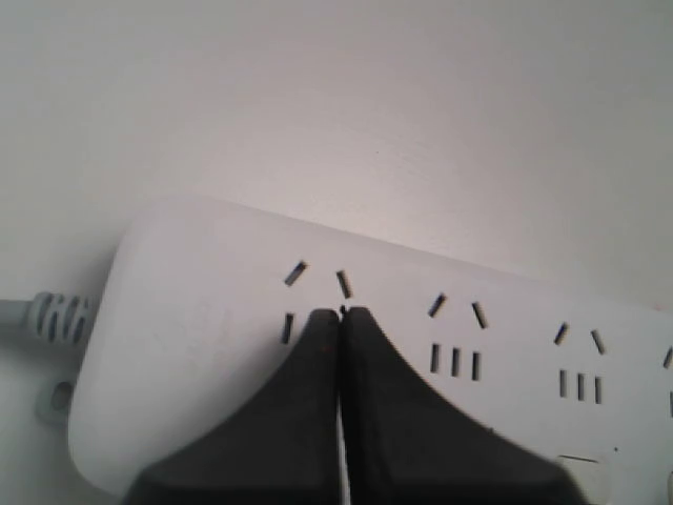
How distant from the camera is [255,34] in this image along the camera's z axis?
0.639ft

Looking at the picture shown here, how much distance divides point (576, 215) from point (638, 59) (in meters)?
0.113

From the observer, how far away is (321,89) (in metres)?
0.198

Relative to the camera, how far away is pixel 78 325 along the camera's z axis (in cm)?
13.0

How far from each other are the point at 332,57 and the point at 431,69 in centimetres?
4.5

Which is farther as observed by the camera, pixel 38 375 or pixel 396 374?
pixel 38 375

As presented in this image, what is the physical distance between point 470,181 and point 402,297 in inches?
3.30

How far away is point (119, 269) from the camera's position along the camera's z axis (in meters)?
0.120

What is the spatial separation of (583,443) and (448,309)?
0.055 meters

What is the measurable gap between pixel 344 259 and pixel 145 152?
0.079 m

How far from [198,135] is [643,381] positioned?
16.0 centimetres

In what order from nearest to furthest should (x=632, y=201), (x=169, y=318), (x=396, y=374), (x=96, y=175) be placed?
(x=396, y=374)
(x=169, y=318)
(x=96, y=175)
(x=632, y=201)

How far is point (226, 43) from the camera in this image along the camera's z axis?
190 mm

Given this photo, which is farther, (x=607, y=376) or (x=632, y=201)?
(x=632, y=201)

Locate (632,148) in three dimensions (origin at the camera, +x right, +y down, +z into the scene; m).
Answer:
(0.144, -0.039, 0.254)

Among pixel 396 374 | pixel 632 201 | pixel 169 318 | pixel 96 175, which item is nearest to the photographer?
pixel 396 374

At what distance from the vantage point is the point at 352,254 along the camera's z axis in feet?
0.454

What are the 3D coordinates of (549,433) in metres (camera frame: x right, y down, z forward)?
(0.060, 0.057, 0.145)

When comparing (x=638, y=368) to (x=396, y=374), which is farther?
(x=638, y=368)

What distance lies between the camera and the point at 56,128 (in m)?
0.162

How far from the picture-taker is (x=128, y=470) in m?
0.109

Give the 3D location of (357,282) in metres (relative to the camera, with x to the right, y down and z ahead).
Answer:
(0.006, 0.014, 0.137)

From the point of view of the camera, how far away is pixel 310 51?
7.93 inches
